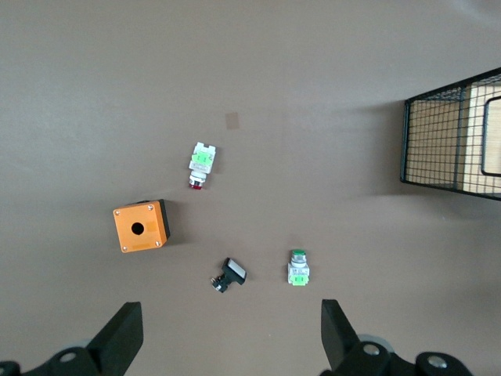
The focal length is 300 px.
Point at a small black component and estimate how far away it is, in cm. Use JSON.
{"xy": [228, 274], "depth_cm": 56.8}
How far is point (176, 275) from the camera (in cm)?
59.8
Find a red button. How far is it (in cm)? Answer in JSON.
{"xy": [202, 164], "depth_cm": 54.5}
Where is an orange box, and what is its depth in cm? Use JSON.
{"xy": [142, 225], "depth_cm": 53.1}
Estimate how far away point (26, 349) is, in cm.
61.0
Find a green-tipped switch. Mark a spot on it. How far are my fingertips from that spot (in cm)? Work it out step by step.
Where the fingertips would meet: at (233, 306), depth ≈ 16.4 cm
Green-tipped switch: at (297, 269), depth ≈ 57.6 cm
Forward = object depth − fingertip depth = 57.6 − 16.4 = 41.2 cm
Right of the fingertips ≈ 9.6 cm
Down from the fingertips ≈ 8.5 cm
Straight-line distance = √(forward² + right² + down²) = √(41.2² + 9.6² + 8.5²) = 43.1 cm
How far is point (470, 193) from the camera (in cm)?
41.4
